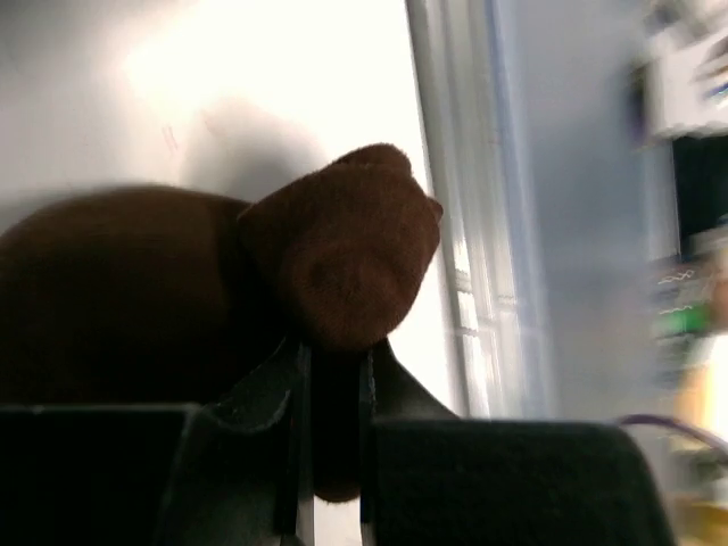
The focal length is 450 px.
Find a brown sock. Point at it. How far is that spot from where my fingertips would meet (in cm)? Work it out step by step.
Where the fingertips would meet: pixel (344, 328), depth ≈ 14.9 cm
Brown sock: pixel (341, 256), depth ≈ 10.4 cm
Ahead = object depth - fingertip depth = 10.4 - 14.9 = -4.5 cm
Right of the fingertips ≈ 0.1 cm
Down from the fingertips ≈ -2.2 cm
Distance = √(ahead² + right² + down²) = √((-4.5)² + 0.1² + (-2.2)²) = 5.0 cm
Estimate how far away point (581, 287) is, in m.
0.367
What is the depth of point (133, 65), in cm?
11.5
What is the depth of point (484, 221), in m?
0.250
